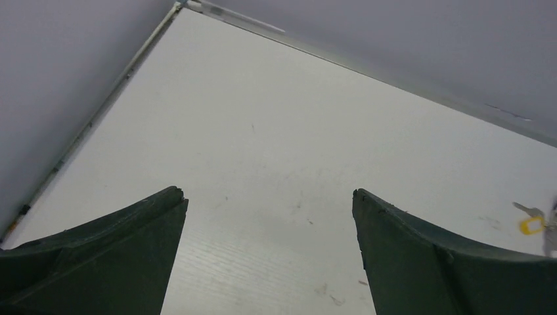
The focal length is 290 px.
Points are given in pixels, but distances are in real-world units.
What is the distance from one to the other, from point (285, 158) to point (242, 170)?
65mm

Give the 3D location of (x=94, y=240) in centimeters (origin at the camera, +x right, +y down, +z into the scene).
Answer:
(-5.0, 2.2, 7.8)

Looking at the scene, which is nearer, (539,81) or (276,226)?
(276,226)

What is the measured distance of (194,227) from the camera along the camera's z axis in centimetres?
34.6

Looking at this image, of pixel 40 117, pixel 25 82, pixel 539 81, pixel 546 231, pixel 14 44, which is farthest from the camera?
pixel 539 81

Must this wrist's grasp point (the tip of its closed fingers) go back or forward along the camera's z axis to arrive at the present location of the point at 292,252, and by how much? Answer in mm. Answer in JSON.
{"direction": "forward", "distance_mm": 205}

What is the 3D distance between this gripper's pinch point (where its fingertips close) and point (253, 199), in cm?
23.0

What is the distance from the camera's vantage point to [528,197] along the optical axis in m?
0.470

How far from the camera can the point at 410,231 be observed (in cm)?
8.6

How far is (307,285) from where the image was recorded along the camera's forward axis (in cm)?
34.1

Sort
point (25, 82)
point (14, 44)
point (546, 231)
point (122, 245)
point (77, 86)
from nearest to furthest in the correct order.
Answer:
point (122, 245), point (14, 44), point (25, 82), point (77, 86), point (546, 231)

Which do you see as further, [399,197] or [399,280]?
[399,197]

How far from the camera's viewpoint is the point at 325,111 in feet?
1.529

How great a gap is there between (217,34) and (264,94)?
146mm

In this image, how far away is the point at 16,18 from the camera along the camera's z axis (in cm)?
27.8

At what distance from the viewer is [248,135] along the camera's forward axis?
41.8 centimetres

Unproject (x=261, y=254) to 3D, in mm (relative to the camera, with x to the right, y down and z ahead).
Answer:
(-19, 114, 347)

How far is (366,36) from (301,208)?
34.8cm

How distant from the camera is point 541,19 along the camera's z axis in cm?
41.2

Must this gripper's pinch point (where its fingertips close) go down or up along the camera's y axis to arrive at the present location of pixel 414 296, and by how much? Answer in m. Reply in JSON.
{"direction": "down", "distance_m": 0.022}

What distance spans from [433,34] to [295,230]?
0.405 metres

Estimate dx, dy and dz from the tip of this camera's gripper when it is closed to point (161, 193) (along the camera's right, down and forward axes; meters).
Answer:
(-0.047, -0.002, -0.022)

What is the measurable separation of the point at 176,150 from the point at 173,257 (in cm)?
27.5

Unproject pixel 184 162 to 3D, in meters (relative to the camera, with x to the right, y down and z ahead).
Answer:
(-0.124, 0.002, 0.380)

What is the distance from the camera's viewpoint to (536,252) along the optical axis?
42.5 centimetres

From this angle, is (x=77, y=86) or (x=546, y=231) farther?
(x=546, y=231)

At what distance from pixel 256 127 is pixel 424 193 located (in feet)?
0.903
